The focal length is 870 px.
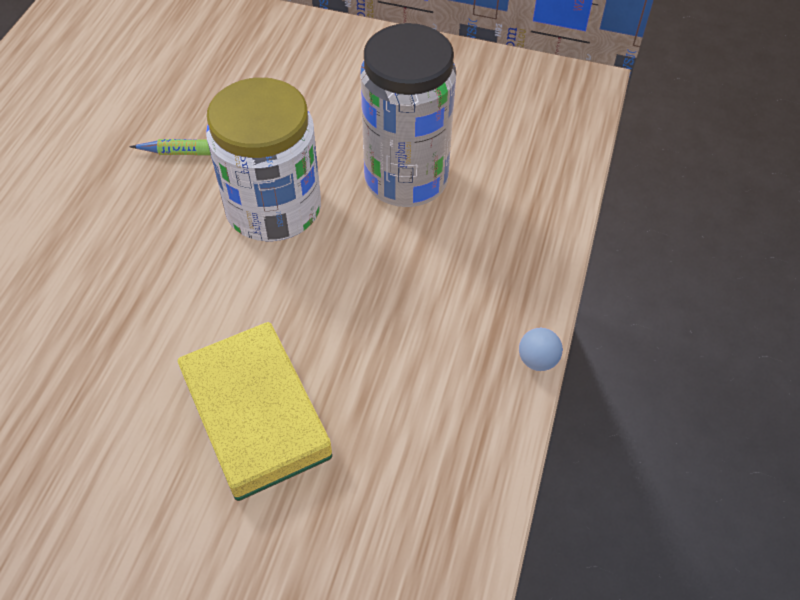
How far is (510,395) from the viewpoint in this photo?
648mm

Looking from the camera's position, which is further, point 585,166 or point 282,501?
point 585,166

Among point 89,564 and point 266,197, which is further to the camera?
point 266,197

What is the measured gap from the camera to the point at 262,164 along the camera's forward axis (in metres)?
0.649

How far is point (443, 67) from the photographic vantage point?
643mm

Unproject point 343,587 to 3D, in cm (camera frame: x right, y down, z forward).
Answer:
(-3.7, 18.8, 56.6)

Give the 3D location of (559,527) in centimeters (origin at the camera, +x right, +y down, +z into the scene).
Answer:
(23.8, 34.0, 129.4)

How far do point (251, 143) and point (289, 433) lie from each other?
8.39 inches

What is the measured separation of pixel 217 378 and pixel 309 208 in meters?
0.170

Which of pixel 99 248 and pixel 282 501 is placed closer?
pixel 282 501

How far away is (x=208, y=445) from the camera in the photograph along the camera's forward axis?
24.52 inches

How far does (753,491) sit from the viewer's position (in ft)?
4.359

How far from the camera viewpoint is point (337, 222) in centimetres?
74.2

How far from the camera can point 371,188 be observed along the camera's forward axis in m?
0.748

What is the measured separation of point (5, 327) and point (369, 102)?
0.335 metres

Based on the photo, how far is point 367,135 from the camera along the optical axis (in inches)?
27.59

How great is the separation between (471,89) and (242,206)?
10.88 inches
